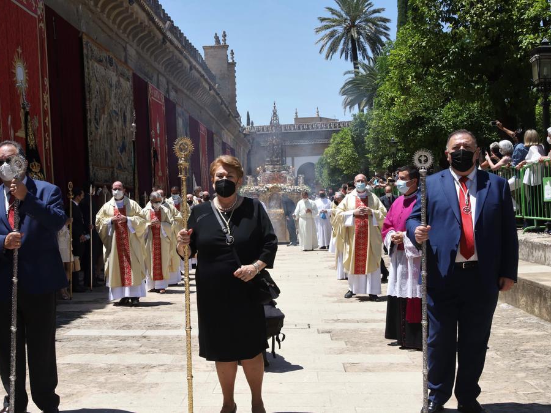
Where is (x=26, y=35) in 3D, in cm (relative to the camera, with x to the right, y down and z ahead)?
(-430, -295, 1208)

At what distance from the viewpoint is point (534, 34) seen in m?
17.7

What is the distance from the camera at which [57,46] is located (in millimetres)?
13901

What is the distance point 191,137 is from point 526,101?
49.5ft

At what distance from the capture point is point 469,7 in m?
19.6

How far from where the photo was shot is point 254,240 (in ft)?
14.8

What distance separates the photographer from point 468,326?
467 cm

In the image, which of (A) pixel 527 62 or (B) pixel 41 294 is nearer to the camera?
(B) pixel 41 294

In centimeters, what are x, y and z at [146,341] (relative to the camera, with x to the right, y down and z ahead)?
(-140, 146, 761)

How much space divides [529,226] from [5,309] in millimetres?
9833

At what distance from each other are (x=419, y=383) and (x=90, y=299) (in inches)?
286

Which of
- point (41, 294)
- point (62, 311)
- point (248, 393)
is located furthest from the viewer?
point (62, 311)

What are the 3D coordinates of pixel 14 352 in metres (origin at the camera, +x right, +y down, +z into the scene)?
(-1.62, 0.91, 4.35)

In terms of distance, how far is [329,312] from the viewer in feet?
31.4

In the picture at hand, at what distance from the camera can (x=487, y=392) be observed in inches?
209

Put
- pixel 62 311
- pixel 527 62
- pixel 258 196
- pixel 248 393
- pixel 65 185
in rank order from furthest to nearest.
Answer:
1. pixel 258 196
2. pixel 527 62
3. pixel 65 185
4. pixel 62 311
5. pixel 248 393

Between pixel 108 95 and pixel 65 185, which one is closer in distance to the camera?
pixel 65 185

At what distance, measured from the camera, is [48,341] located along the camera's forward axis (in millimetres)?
4606

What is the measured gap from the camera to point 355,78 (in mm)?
50517

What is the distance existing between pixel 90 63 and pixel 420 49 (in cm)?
1019

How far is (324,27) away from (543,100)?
43.3 m

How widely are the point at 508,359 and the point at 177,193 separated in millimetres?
11190

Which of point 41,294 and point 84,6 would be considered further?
point 84,6
